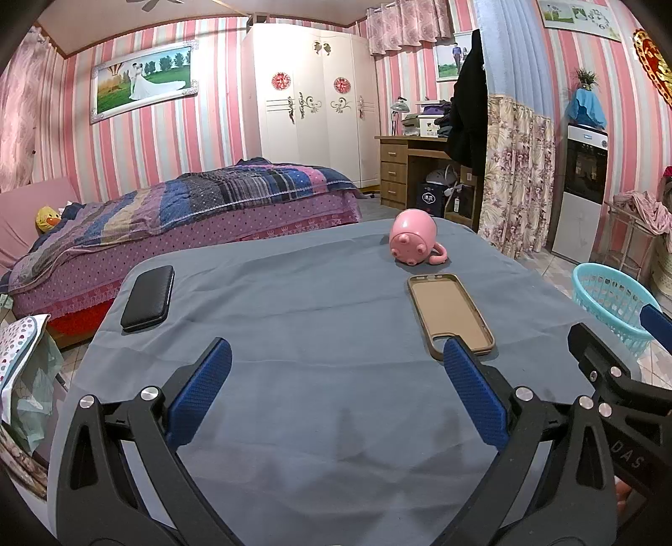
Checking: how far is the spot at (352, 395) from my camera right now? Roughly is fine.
That's 8 in.
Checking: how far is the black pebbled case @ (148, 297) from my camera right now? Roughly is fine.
That's 13 in.
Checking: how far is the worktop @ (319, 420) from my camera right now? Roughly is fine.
That's 7 in.
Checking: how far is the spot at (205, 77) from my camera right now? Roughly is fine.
That's 83 in.
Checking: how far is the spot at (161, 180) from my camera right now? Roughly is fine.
That's 92 in.
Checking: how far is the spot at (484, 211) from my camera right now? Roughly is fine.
That's 45 in.
